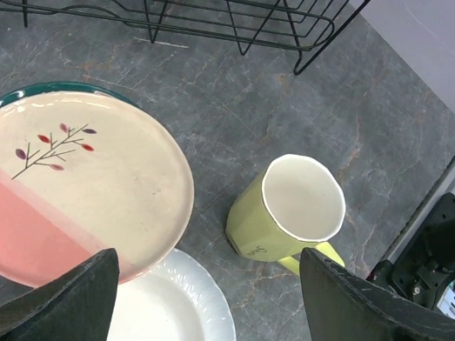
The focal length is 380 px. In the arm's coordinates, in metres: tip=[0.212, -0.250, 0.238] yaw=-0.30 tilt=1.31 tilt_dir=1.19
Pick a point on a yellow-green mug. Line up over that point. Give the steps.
Yellow-green mug: at (286, 213)
Where the gripper would land: (136, 323)
Offset right in the picture: about 0.132 m
Offset up in the picture: about 0.102 m
Picture right, in the arm's axes = (cos(yaw), sin(yaw)) = (cos(-0.30), sin(-0.30)) = (0.955, -0.296)
Picture up, in the arm's axes = (-sin(yaw), cos(yaw)) = (0.296, 0.955)
Move = offset right * picture right + offset up * picture up = 0.132 * (0.955, -0.296) + 0.102 * (0.296, 0.955) = (0.156, 0.058) m
Goal = tip + move = (0.212, -0.250) + (0.156, 0.058) = (0.368, -0.192) m
Distance to move = sqrt(0.156^2 + 0.058^2) = 0.166 m
Lined up to begin with (within 0.02 m)? 0.166 >= 0.02, so no
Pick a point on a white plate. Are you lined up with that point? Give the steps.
White plate: at (165, 340)
Where the gripper would land: (136, 323)
Offset right in the picture: about 0.028 m
Offset up in the picture: about -0.014 m
Picture right, in the arm's axes = (cos(yaw), sin(yaw)) = (cos(-0.30), sin(-0.30)) = (0.955, -0.296)
Picture up, in the arm's axes = (-sin(yaw), cos(yaw)) = (0.296, 0.955)
Move = offset right * picture right + offset up * picture up = 0.028 * (0.955, -0.296) + (-0.014) * (0.296, 0.955) = (0.023, -0.022) m
Goal = tip + move = (0.212, -0.250) + (0.023, -0.022) = (0.235, -0.272) m
Distance to move = sqrt(0.023^2 + (-0.022)^2) = 0.032 m
Lined up (within 0.02 m)? 0.032 >= 0.02, so no
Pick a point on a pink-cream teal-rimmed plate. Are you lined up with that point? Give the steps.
Pink-cream teal-rimmed plate: at (70, 183)
Where the gripper would land: (136, 323)
Offset right in the picture: about -0.073 m
Offset up in the picture: about 0.117 m
Picture right, in the arm's axes = (cos(yaw), sin(yaw)) = (cos(-0.30), sin(-0.30)) = (0.955, -0.296)
Picture up, in the arm's axes = (-sin(yaw), cos(yaw)) = (0.296, 0.955)
Move = offset right * picture right + offset up * picture up = -0.073 * (0.955, -0.296) + 0.117 * (0.296, 0.955) = (-0.035, 0.133) m
Goal = tip + move = (0.212, -0.250) + (-0.035, 0.133) = (0.177, -0.117) m
Distance to move = sqrt((-0.035)^2 + 0.133^2) = 0.138 m
Lined up (within 0.02 m)? 0.138 >= 0.02, so no
